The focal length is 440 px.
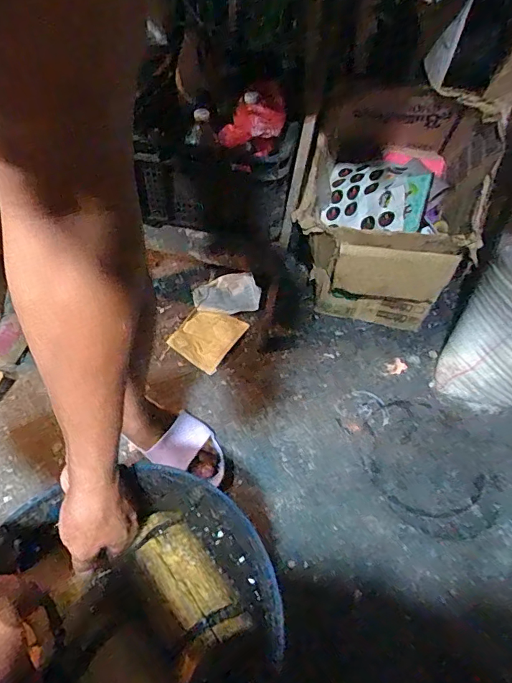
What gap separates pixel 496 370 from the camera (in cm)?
94.5

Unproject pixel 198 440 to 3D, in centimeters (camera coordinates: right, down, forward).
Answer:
(-10.4, 17.8, 79.8)

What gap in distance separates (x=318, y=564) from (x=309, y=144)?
2.452 ft

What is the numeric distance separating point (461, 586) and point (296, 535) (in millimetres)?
278

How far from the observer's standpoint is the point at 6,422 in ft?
2.768

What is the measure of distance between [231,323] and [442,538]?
599mm

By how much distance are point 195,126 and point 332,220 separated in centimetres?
34.8

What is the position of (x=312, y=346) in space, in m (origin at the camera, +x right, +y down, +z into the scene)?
(0.131, 0.012, 1.012)

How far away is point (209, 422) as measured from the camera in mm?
866

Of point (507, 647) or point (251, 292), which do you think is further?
point (251, 292)

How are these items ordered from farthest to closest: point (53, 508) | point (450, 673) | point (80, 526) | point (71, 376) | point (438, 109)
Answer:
point (438, 109) → point (450, 673) → point (53, 508) → point (80, 526) → point (71, 376)

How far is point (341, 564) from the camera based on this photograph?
727mm

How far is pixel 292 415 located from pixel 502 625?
0.473 metres

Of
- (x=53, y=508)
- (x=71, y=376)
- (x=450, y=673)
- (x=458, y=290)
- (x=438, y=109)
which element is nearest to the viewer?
(x=71, y=376)

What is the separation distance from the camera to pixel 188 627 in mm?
430

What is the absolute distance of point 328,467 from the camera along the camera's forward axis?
2.713 feet

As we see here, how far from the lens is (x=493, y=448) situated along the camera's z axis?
0.890 meters

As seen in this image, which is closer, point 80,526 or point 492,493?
point 80,526

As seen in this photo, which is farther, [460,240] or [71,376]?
[460,240]

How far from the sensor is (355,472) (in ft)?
2.713

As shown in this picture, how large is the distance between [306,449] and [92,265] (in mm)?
638

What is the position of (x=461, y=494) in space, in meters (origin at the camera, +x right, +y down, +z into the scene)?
(0.379, 0.283, 0.817)

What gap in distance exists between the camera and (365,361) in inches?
39.22
